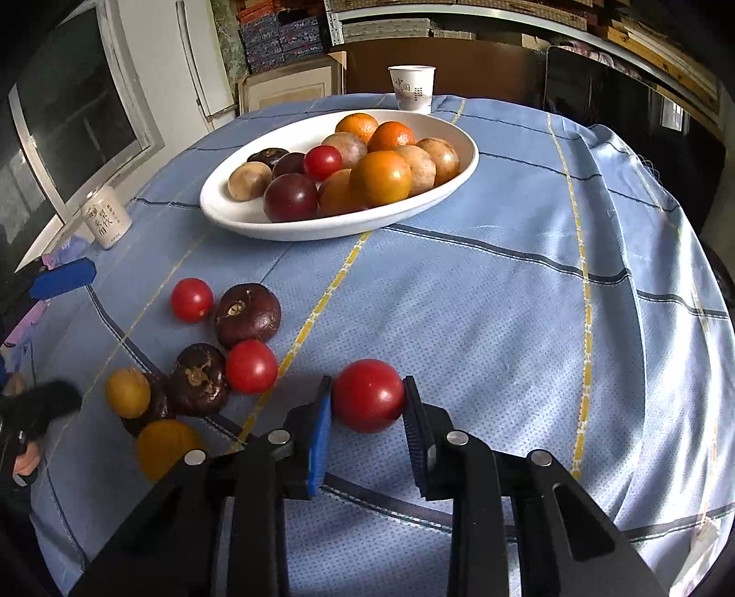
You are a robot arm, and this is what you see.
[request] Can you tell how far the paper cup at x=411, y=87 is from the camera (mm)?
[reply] 325
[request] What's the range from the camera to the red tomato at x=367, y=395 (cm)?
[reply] 10.2
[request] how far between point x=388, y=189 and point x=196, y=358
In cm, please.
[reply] 14.1
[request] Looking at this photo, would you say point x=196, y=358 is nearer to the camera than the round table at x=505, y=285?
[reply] yes
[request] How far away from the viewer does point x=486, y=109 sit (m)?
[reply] 0.365
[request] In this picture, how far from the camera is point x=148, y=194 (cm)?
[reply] 35.2
